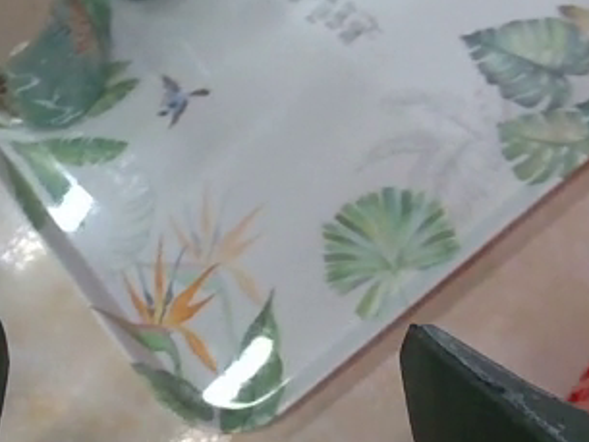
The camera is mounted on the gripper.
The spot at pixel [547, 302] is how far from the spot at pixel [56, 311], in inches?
10.3 inches.
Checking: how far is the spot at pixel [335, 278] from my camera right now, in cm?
40.2 centimetres.
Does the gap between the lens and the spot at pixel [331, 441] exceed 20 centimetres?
Yes.
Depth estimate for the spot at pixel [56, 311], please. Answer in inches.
16.3 inches.
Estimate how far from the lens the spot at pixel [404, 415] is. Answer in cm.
38.6 centimetres.
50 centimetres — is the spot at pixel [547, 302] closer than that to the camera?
Yes.
